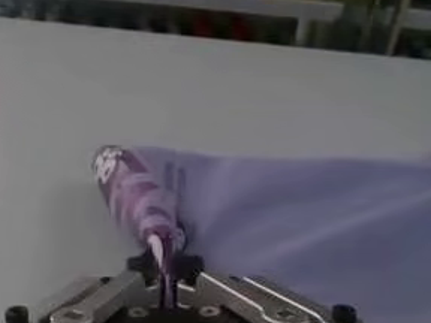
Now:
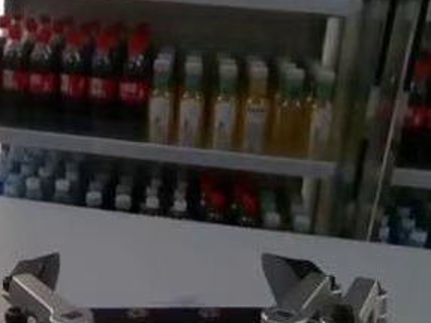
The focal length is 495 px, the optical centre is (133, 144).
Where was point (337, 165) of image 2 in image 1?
[345, 6]
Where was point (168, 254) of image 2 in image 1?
[211, 69]
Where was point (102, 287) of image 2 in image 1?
[147, 99]
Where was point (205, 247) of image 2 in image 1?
[250, 62]
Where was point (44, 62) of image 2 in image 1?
out of view
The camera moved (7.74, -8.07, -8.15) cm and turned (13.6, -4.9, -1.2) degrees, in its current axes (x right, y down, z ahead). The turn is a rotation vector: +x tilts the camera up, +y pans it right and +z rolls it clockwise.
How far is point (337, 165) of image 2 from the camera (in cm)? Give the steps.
Match in image 1: (345, 6)
Lens distortion: small
Corrected for the turn = (345, 6) rotated by (-13.6, 4.9, 1.2) degrees = (390, 129)
Parallax in x = 390 − 337 = 53 px
Pixels from centre = 390 − 133 = 257 px
Depth = (focal length × move right − pixels from centre × move ahead) / parallax = (495 × 7.74 − 257 × (-8.15)) / 53 = (3831.3 − (-2094.55)) / 53 = 5925.85 / 53 = 111.8 cm
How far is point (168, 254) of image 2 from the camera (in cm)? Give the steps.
Match in image 1: (211, 69)
Lens distortion: small
Corrected for the turn = (211, 69) rotated by (-13.6, 4.9, 1.2) degrees = (255, 189)
Parallax in x = 255 − 168 = 87 px
Pixels from centre = 255 − 133 = 122 px
Depth = (focal length × move right − pixels from centre × move ahead) / parallax = (495 × 7.74 − 122 × (-8.15)) / 87 = (3831.3 − (-994.3)) / 87 = 4825.6 / 87 = 55.5 cm
